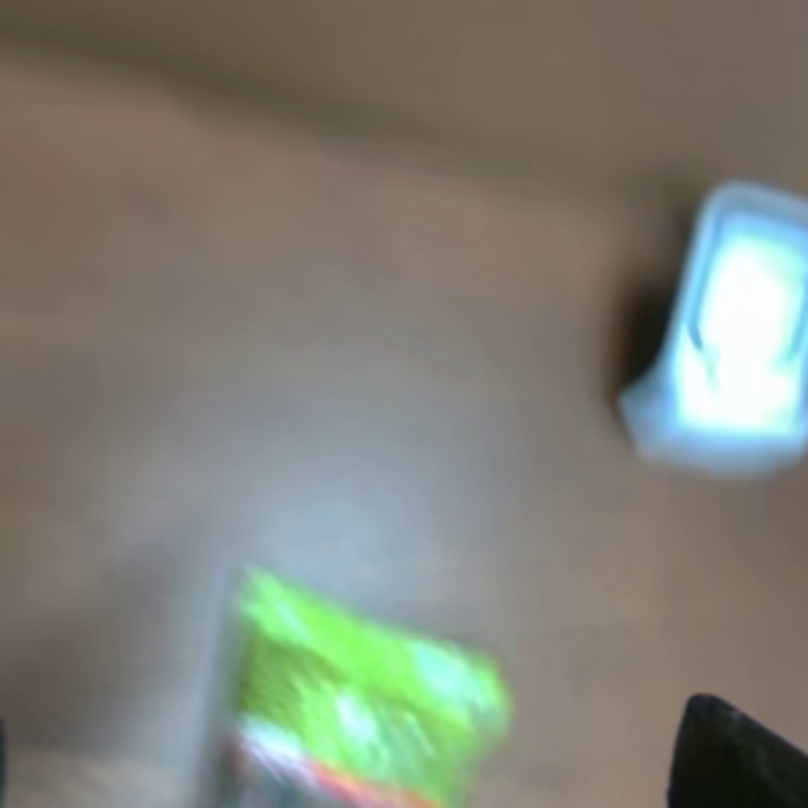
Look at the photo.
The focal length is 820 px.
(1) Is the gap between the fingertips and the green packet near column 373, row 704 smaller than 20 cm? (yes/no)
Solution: no
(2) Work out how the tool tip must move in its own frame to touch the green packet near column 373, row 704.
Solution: 2.8 cm to the right, 24.4 cm down, 26.5 cm forward
